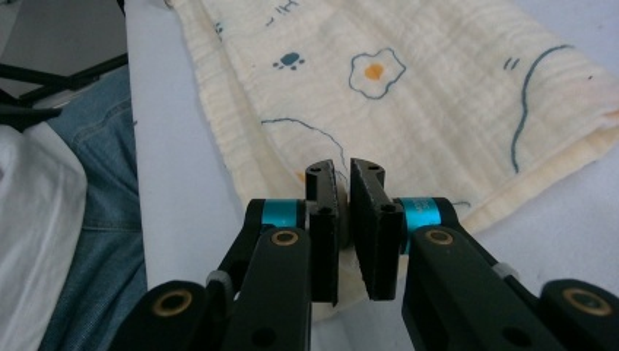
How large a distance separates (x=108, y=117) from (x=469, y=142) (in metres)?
0.33

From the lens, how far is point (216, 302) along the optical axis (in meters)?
0.06

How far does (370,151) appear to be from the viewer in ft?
0.46

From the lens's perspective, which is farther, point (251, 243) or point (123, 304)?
point (123, 304)

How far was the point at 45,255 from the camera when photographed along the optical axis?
22.3cm

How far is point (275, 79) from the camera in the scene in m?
0.18

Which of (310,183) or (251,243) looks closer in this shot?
(251,243)

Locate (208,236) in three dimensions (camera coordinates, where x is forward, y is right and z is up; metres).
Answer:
(0.138, -0.044, -0.027)

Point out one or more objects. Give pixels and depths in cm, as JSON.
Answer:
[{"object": "cloth", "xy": [408, 88], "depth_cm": 15.2}]

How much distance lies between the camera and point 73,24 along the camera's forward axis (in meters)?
1.55

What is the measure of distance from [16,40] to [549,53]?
7.431 ft

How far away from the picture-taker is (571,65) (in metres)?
0.14

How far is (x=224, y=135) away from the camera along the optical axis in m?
0.17

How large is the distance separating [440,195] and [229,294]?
90mm

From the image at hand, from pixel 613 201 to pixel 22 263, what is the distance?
321 mm

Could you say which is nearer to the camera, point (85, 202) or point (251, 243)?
point (251, 243)

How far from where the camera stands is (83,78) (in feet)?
4.20

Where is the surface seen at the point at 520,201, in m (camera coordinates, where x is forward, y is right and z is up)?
(0.115, 0.077, -0.010)
